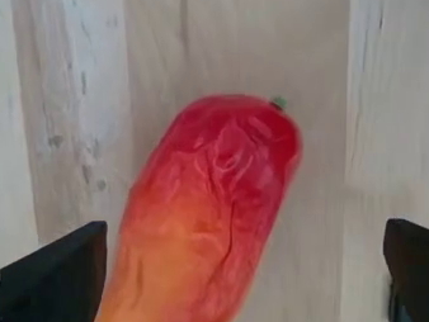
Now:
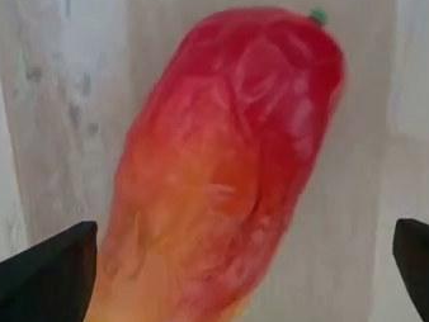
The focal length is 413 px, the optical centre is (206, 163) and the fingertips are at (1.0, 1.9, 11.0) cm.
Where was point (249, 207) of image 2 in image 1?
[224, 252]
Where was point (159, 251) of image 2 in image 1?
[153, 287]
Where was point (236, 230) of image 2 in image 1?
[214, 270]
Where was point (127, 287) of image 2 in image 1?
[127, 316]
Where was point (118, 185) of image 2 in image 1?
[122, 232]
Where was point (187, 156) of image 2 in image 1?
[175, 213]
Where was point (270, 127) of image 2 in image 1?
[240, 190]
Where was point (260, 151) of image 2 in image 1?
[232, 209]
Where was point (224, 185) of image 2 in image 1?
[204, 235]
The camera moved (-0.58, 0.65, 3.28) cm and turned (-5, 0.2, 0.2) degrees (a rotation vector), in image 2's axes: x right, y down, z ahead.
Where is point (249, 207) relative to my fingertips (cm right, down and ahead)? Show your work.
In image 1: (224, 252)
Lens distortion: small
Corrected for the turn = (224, 252) rotated by (5, -0.2, -0.2) degrees = (223, 215)
Shift in x = 223 - 249 = -26 px
Pixels from centre = 223 - 206 = 17 px
Depth = (focal length * move right - pixels from centre * move ahead) / shift = (413 * (-0.58) - 17 * 3.28) / (-26) = (-239.54 - 55.76) / (-26) = -295.3 / (-26) = 11.4 cm
Right of the camera = (x - centre x) * depth / focal length = (249 - 206) * 11.4 / 413 = 1.2 cm
Down from the camera = (y - centre y) * depth / focal length = (207 - 163) * 11.4 / 413 = 1.2 cm
Offset = (right, down, depth) - fingertips = (1.2, 1.2, 11.4) - (1.0, 1.9, 11.0) = (0.2, -0.7, 0.4) cm
If I closed now, would that point be between the fingertips? maybe
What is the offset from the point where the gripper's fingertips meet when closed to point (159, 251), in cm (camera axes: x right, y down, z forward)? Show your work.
In image 1: (153, 287)
Lens distortion: small
Corrected for the turn = (153, 287) rotated by (5, -0.2, -0.2) degrees = (153, 249)
Shift in x = 153 - 159 = -6 px, too small to triangulate
Depth ≈ 11.4 cm
Right of the camera = (x - centre x) * depth / focal length = (159 - 206) * 11.4 / 413 = -1.3 cm
Down from the camera = (y - centre y) * depth / focal length = (251 - 163) * 11.4 / 413 = 2.4 cm
Offset = (right, down, depth) - fingertips = (-1.3, 2.4, 11.4) - (1.0, 1.9, 11.0) = (-2.3, 0.5, 0.4) cm
If I closed now, would that point be between the fingertips? maybe
